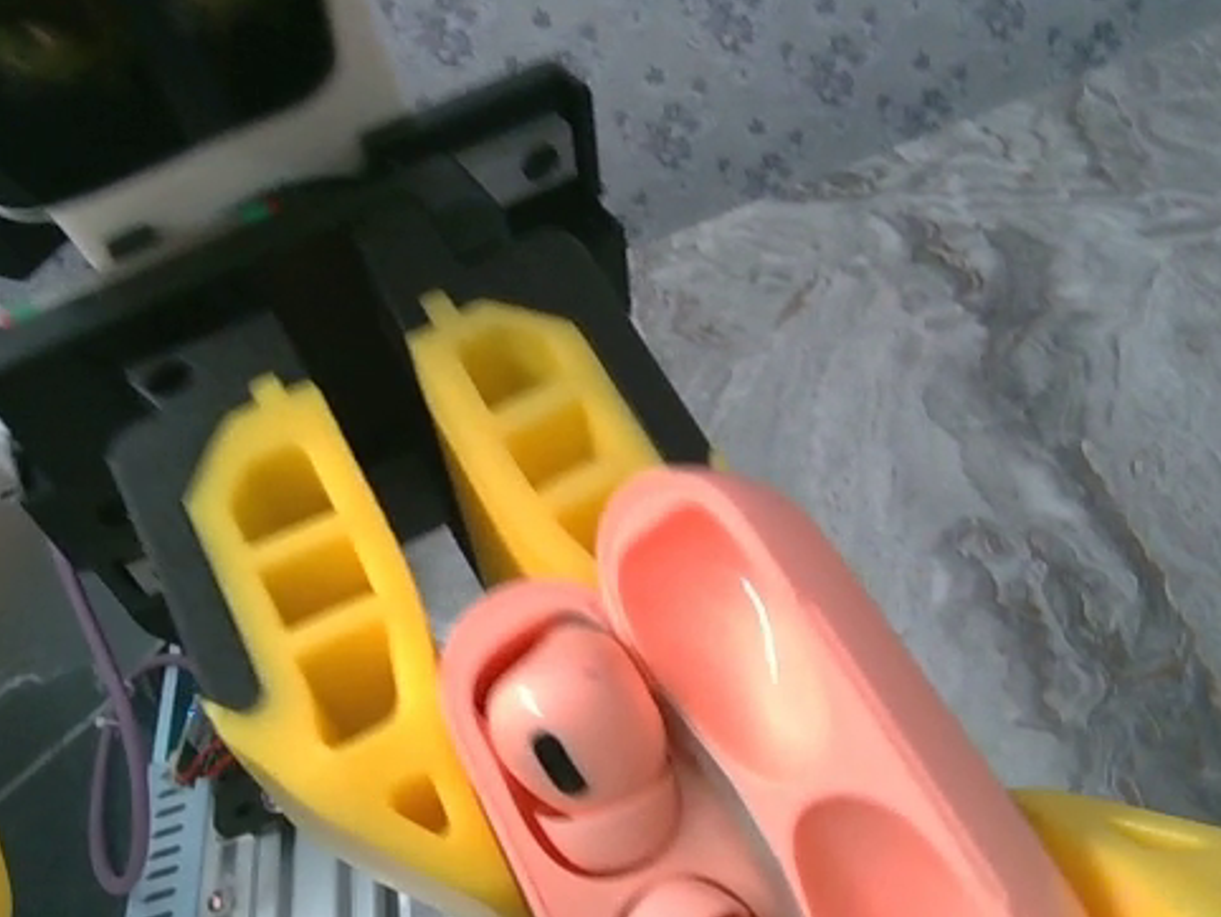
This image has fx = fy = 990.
what length is the earbud near <573, 718>
Report lengths in mm. No need to be exact. Answer in JSON.
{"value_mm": 21}
Can I get the width of the earbud near <573, 718> in mm? No need to be exact. Answer in JSON.
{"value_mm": 14}
